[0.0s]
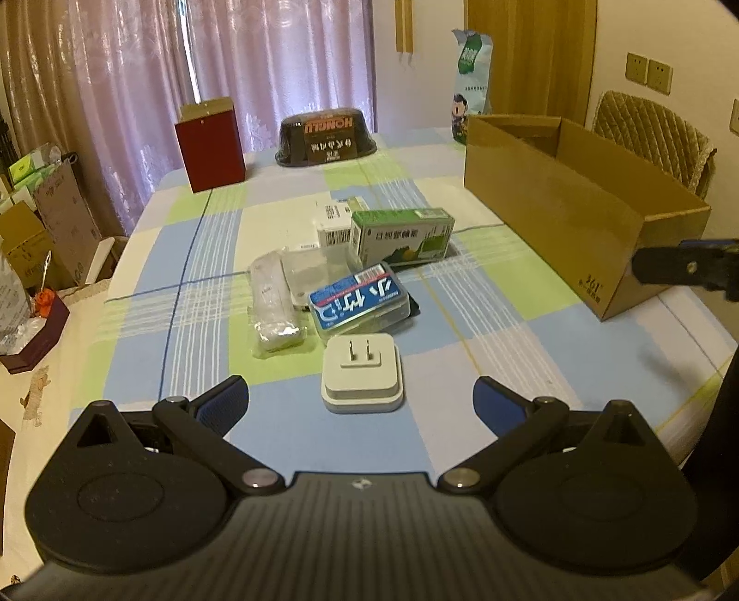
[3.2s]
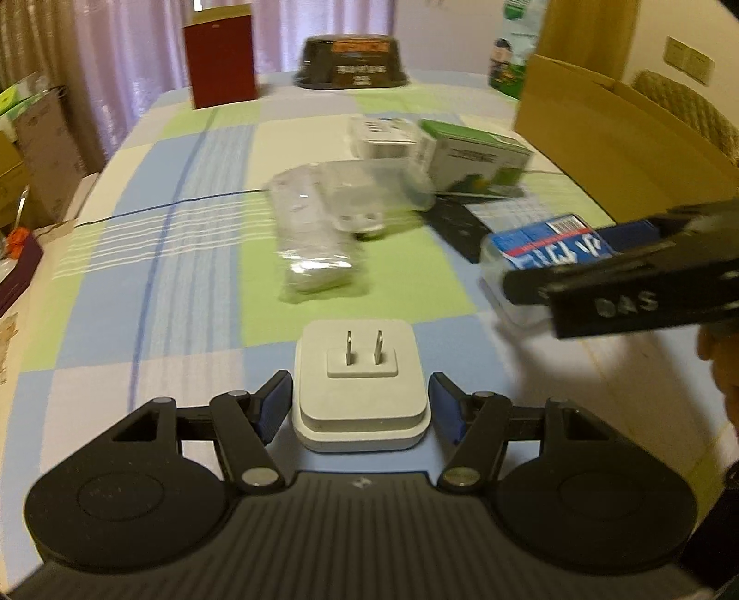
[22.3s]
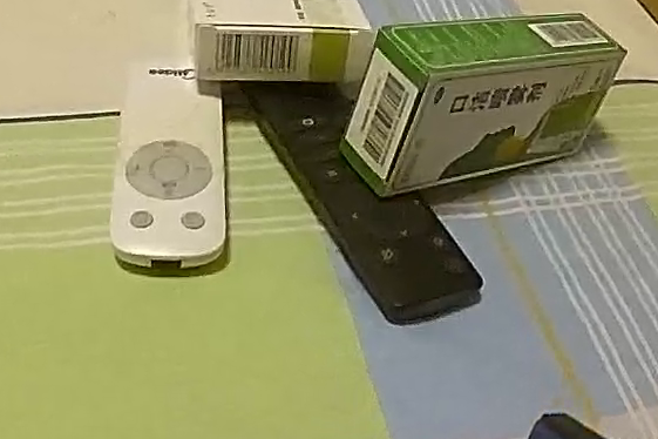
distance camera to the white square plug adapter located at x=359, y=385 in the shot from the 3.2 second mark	0.14 metres
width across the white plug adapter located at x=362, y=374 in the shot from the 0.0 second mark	0.06 metres
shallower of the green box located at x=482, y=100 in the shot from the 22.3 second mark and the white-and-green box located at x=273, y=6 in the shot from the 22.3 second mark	The green box
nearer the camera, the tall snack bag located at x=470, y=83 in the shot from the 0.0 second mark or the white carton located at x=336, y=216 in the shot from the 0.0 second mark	The white carton
